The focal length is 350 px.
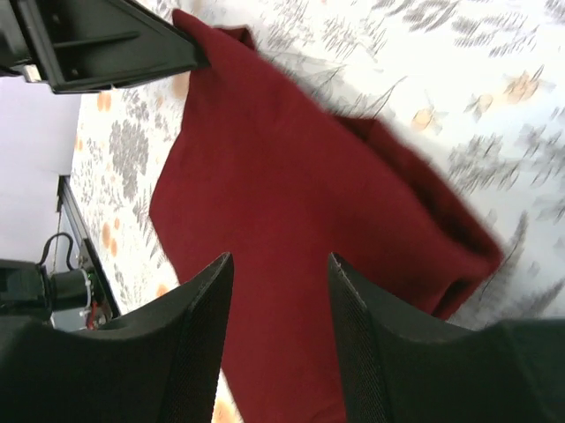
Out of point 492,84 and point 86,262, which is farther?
point 86,262

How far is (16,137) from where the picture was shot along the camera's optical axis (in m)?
0.657

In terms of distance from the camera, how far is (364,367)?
0.080m

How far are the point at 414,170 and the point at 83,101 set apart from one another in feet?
2.148

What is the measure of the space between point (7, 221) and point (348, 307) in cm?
87.7

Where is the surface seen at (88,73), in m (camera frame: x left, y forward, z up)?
(0.122, 0.216, 0.090)

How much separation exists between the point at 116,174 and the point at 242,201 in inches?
12.89

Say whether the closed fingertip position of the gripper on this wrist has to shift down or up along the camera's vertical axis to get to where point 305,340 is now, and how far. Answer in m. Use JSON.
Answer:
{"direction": "down", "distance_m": 0.056}

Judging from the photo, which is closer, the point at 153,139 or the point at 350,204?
the point at 350,204

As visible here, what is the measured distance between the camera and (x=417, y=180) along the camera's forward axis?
6.50 inches

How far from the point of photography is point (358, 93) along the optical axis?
197 millimetres

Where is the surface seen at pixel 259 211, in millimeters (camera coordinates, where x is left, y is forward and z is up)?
(16, 238, 3)

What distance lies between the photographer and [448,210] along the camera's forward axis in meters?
0.156

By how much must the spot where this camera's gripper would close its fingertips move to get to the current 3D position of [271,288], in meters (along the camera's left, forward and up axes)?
(0.006, 0.079, -0.029)

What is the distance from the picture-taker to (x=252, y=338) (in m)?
0.239

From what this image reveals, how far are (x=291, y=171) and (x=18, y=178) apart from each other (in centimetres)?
73.0

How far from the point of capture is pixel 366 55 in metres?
0.193

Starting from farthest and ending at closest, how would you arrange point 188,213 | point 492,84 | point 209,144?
point 188,213, point 209,144, point 492,84

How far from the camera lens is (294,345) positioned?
8.40 inches

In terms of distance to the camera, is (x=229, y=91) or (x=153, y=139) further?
(x=153, y=139)

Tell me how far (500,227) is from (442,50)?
0.087 m

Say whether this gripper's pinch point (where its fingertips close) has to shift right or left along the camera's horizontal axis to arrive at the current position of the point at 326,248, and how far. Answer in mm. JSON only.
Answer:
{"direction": "right", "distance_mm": 26}

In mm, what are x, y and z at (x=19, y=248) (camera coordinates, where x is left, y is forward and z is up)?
(598, 779, -74)

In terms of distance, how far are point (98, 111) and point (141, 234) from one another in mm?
265

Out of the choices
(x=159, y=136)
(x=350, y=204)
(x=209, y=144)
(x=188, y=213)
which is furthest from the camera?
(x=159, y=136)

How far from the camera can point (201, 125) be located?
28.2cm

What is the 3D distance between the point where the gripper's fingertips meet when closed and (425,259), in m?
0.063
